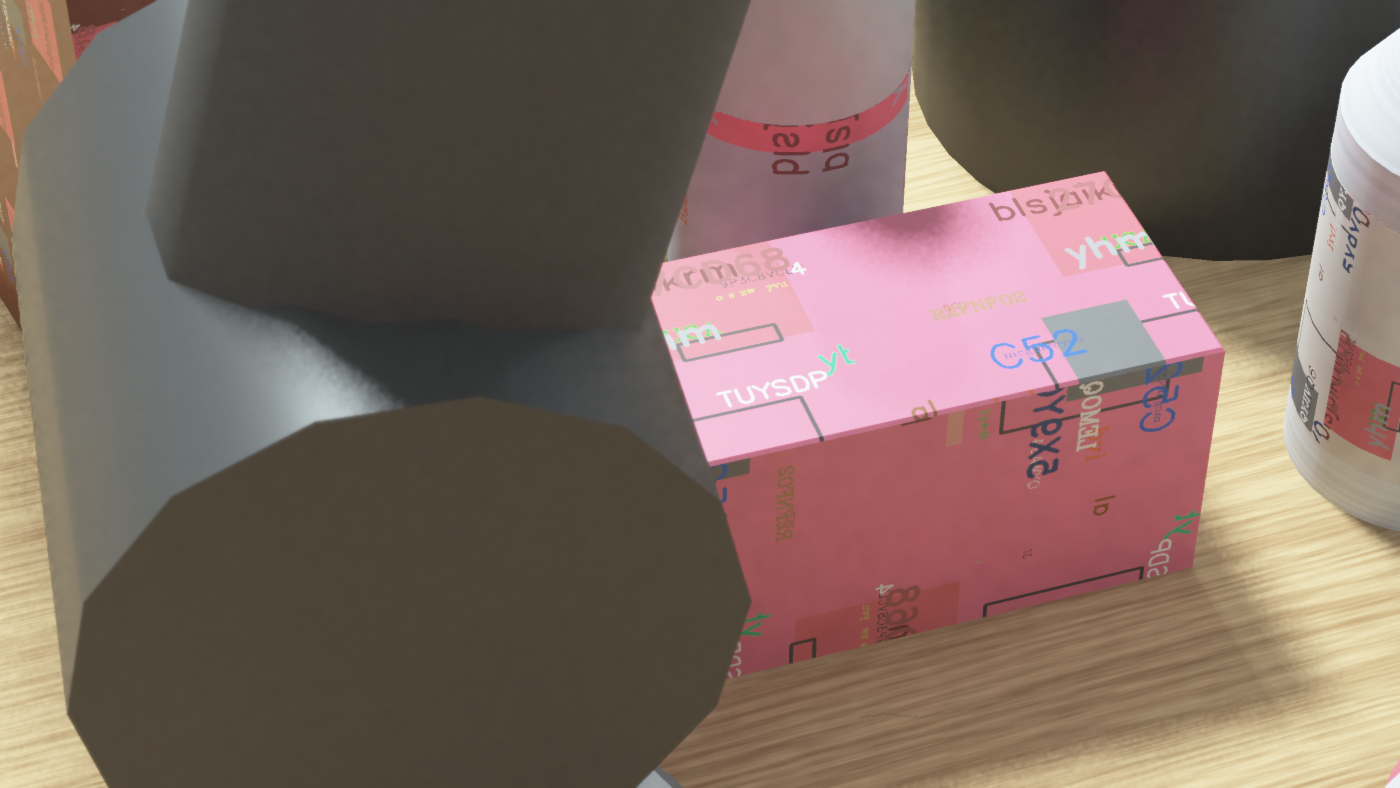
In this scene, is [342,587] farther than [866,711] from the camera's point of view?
No

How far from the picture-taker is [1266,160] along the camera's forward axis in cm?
81.7

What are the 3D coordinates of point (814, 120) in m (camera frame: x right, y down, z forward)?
(0.027, -0.065, 0.742)

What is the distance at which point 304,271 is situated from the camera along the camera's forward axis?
466 mm

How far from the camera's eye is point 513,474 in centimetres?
46.8

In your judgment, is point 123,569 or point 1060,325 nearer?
point 123,569

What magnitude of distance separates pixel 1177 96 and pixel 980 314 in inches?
4.76

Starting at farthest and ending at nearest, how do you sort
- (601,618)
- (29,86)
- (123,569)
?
1. (29,86)
2. (601,618)
3. (123,569)

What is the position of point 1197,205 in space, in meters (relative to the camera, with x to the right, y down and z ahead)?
(0.131, -0.050, 0.829)

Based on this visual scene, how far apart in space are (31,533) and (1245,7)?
32.6cm

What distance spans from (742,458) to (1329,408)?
162 millimetres

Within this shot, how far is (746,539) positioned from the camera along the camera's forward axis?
27.55 inches

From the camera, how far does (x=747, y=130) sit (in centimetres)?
74.6

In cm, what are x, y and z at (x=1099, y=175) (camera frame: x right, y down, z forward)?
(9.6, -5.2, 75.4)

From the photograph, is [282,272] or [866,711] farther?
[866,711]

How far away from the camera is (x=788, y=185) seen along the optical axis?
0.755 metres

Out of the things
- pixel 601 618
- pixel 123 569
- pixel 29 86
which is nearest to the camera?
pixel 123 569

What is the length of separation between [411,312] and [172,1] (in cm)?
9.9

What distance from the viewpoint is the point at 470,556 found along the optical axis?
477mm

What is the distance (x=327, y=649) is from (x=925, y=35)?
1.401ft

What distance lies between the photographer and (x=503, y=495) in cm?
47.0

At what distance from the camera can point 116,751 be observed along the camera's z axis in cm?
48.8

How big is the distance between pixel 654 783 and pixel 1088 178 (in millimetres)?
192
